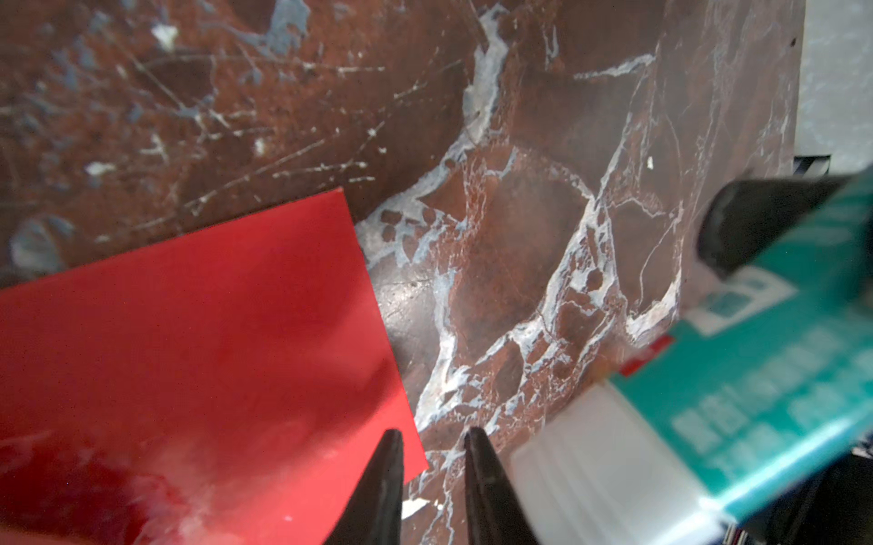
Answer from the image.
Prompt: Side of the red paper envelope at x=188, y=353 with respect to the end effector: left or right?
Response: left

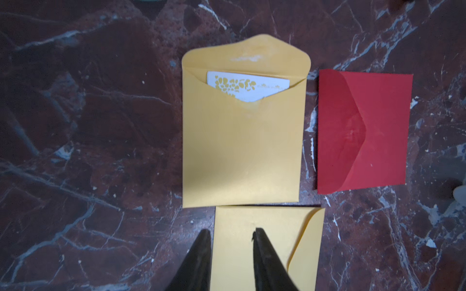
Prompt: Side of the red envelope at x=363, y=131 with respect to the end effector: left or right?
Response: right

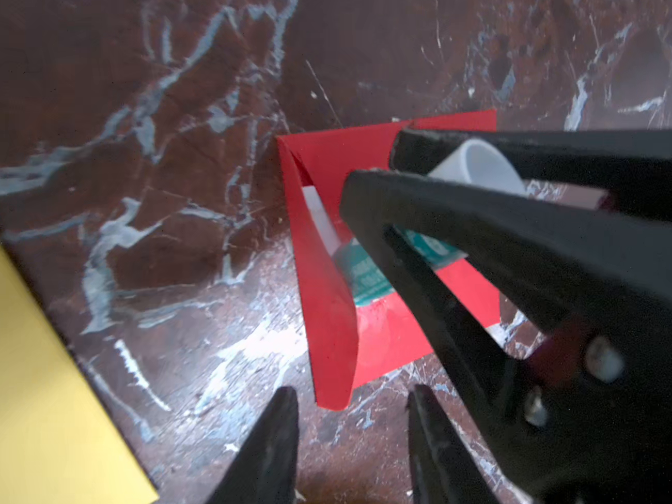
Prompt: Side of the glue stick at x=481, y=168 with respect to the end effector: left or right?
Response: right

